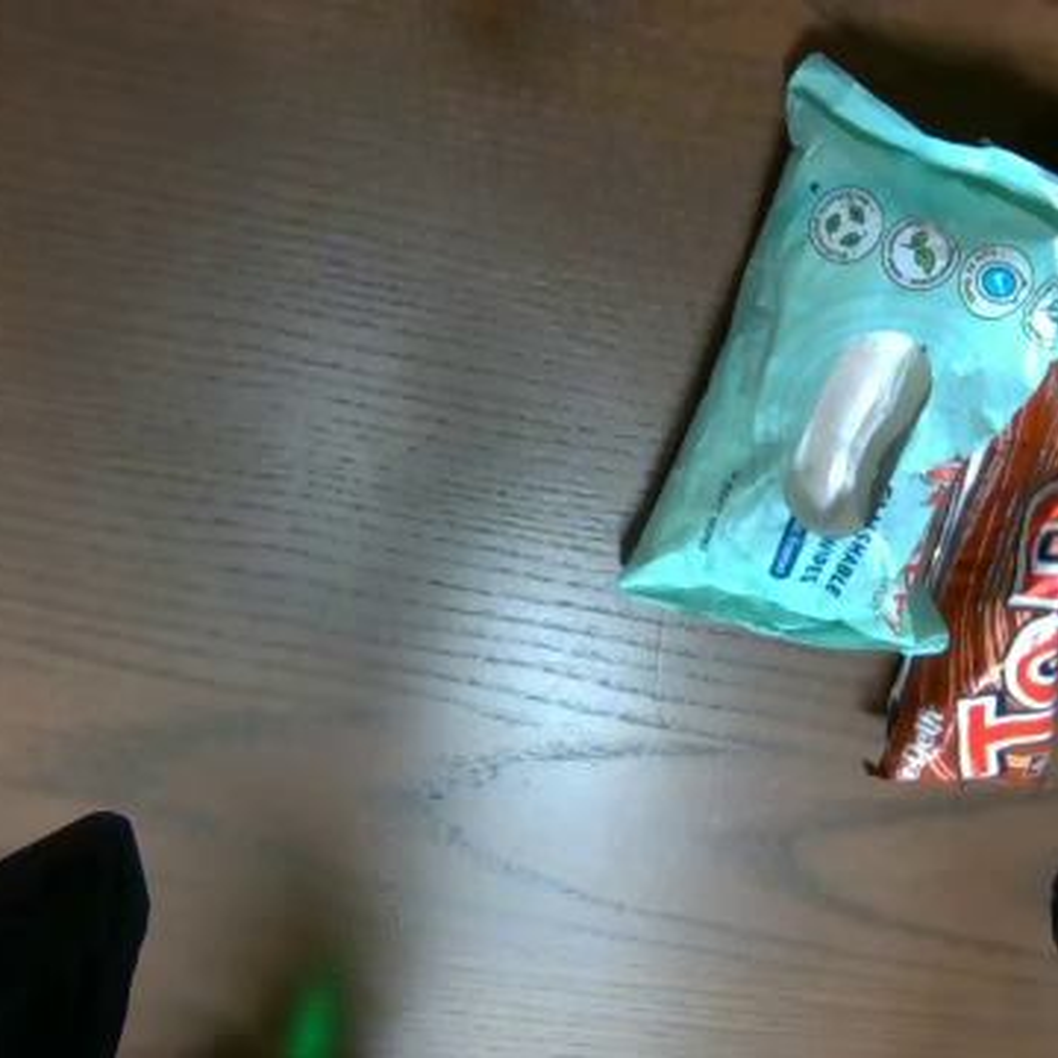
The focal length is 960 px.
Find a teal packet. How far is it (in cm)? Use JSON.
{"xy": [947, 265], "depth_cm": 17.9}
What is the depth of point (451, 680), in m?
0.267
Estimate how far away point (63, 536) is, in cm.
24.2
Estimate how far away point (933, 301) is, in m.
0.180
